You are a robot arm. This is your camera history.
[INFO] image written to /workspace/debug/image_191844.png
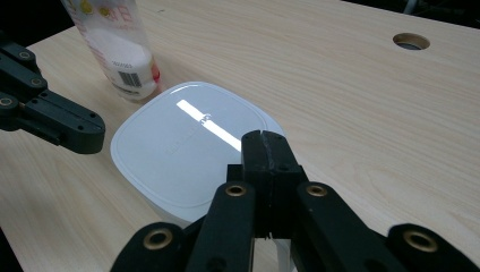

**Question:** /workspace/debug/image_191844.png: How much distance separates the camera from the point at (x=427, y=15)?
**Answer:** ~1.461 m

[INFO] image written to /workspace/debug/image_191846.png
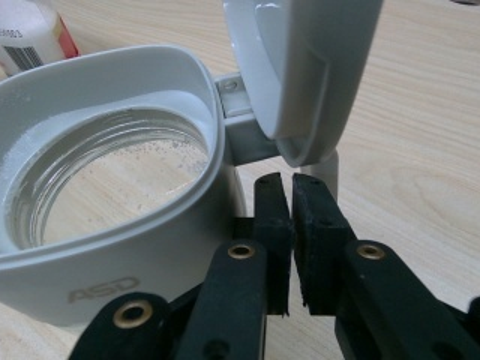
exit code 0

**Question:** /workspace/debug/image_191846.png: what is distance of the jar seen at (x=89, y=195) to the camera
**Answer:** ~0.212 m

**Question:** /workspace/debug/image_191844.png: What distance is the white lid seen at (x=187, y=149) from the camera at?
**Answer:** ~0.116 m

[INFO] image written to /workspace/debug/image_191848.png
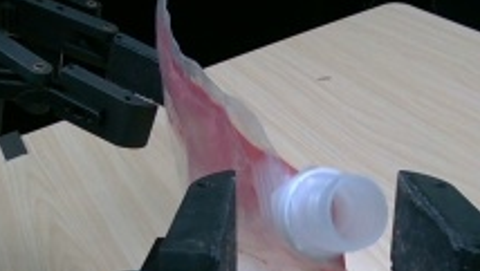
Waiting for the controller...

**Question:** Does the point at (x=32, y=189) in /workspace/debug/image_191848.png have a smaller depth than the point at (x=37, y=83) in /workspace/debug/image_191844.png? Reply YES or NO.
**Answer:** NO

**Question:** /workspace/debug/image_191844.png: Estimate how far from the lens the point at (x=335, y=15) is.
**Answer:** ~0.436 m

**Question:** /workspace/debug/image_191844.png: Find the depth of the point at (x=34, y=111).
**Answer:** ~0.130 m

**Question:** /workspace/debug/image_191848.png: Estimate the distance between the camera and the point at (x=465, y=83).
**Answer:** ~0.494 m

